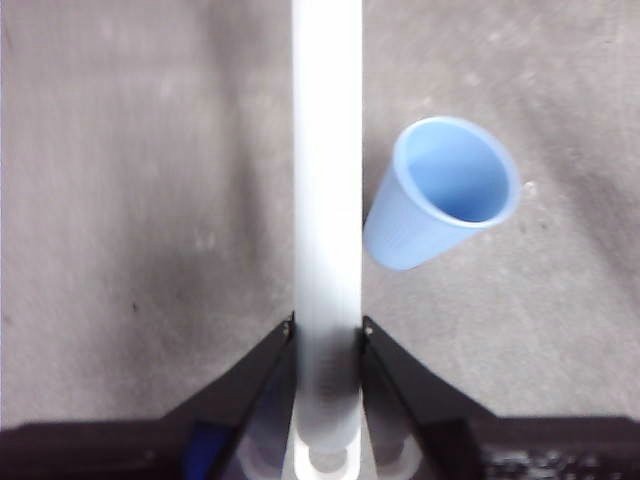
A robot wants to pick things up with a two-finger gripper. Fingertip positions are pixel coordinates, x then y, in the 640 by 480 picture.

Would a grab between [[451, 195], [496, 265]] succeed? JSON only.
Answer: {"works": true}

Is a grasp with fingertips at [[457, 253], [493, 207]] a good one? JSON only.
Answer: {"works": false, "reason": "too_narrow"}

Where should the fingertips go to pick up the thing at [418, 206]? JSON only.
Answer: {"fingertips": [[372, 192], [495, 227]]}

